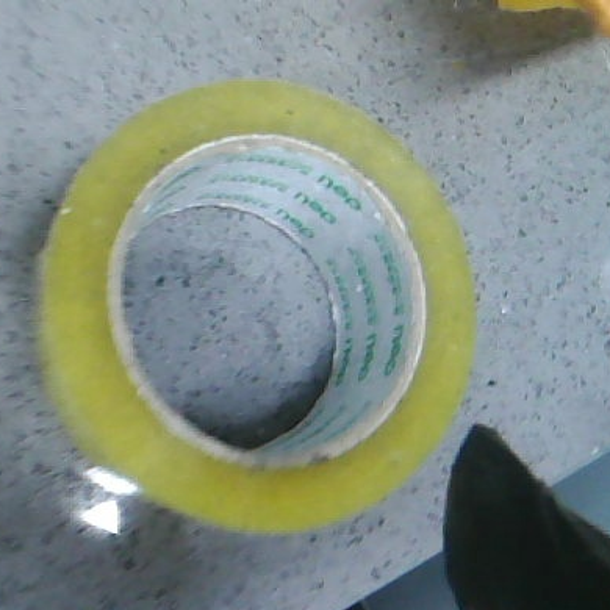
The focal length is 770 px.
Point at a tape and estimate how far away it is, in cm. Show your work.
Pixel: (280, 152)
Edges: (53, 225), (465, 385)
Span in the image = sqrt((465 - 53)^2 + (385 - 225)^2) = 442 px
Actual span ≈ 10.9 cm
Depth = focal length * actual span / span in the image = 770 * 10.9 / 442 = 19.0 cm
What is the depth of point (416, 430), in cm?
19.0
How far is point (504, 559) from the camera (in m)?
0.088
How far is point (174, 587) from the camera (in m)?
0.217
